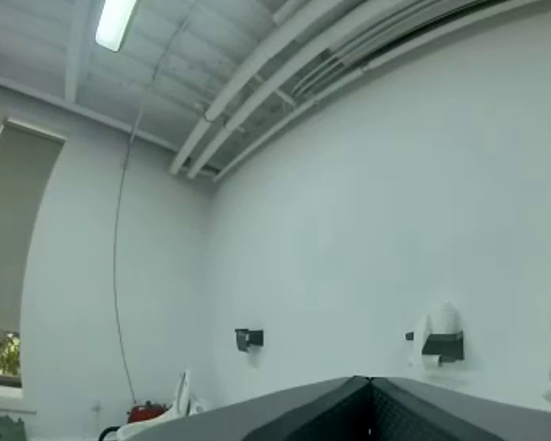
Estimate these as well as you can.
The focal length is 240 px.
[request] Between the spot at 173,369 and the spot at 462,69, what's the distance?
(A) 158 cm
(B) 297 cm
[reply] B
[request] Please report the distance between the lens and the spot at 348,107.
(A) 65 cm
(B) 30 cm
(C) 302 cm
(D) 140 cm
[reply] D
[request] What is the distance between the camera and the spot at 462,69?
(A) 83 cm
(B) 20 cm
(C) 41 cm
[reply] A
